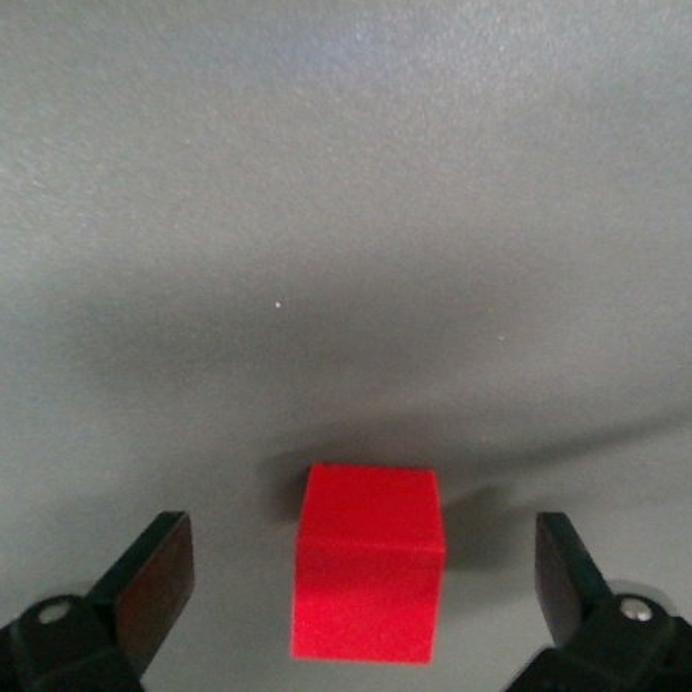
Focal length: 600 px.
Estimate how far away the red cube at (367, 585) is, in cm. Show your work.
Actual size ≈ 4.7 cm
Edge pixels: (364, 660), (374, 467)
Apparent size = √((374 - 364)² + (660 - 467)²) = 193 px
Distance = focal length × actual size / apparent size = 600 × 4.7 / 193 = 14.6 cm
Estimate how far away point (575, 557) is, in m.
0.12
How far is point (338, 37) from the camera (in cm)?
13.8
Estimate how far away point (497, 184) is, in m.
0.15
